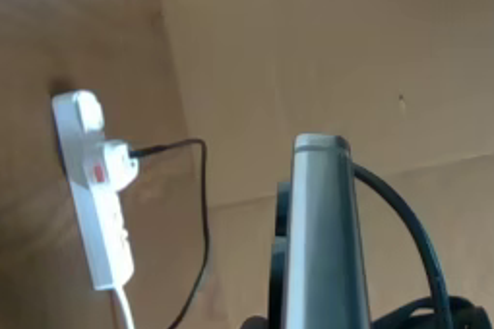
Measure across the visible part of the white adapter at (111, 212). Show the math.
Real size: about 20.7 cm
Edges: (83, 91), (127, 281)
Size in pixels = sqrt((127 - 83)^2 + (281 - 91)^2) = 195 px
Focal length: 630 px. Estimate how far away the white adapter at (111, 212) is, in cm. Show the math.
Distance = focal length * real size / size in pixels = 630 * 20.7 / 195 = 66.9 cm
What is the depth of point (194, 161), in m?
1.08
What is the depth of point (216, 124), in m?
1.06
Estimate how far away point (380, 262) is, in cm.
103.1
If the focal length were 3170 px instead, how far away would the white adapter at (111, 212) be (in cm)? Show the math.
Distance = focal length * real size / size in pixels = 3170 * 20.7 / 195 = 336.5 cm
